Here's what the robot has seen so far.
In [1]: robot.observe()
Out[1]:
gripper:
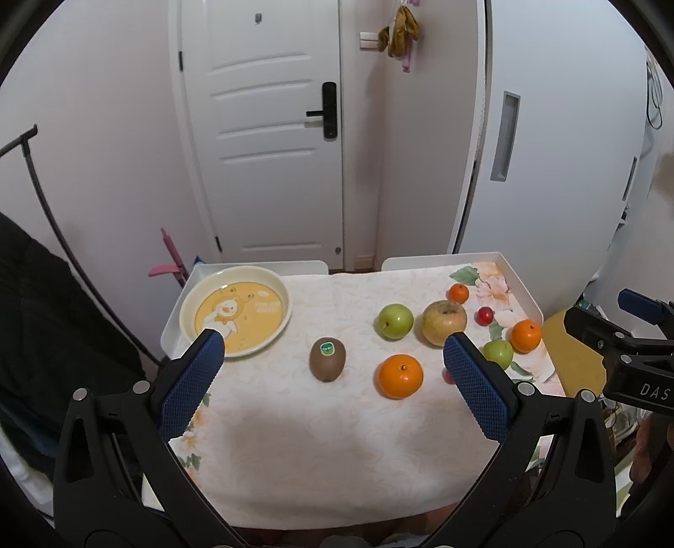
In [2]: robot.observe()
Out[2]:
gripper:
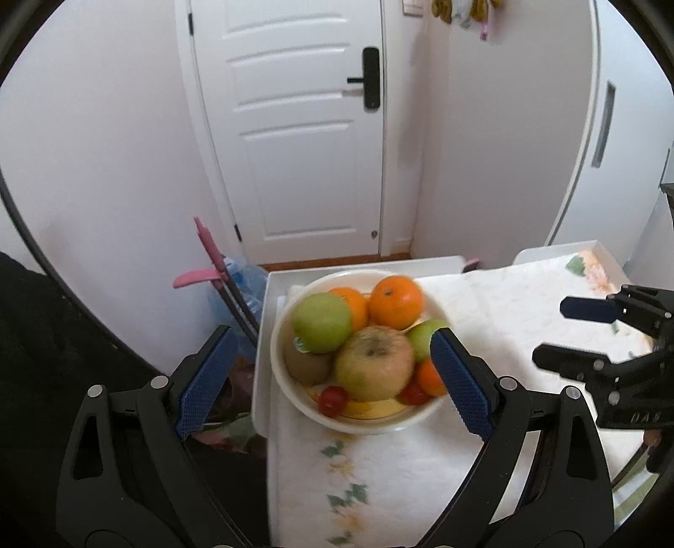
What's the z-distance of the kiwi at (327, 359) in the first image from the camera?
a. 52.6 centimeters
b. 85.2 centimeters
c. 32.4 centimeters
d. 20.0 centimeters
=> c. 32.4 centimeters
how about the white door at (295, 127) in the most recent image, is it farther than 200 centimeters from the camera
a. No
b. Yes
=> a. No
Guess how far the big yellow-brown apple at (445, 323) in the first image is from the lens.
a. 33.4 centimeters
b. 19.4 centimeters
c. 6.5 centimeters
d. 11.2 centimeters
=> a. 33.4 centimeters
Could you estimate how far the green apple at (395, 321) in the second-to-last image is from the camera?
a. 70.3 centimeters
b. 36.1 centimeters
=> b. 36.1 centimeters
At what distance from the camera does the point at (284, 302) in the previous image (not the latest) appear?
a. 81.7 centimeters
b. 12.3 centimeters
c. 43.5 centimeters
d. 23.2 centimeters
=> c. 43.5 centimeters
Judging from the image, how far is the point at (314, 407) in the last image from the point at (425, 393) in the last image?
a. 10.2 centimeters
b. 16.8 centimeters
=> a. 10.2 centimeters
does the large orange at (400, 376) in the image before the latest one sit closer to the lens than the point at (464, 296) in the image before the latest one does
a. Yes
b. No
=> a. Yes
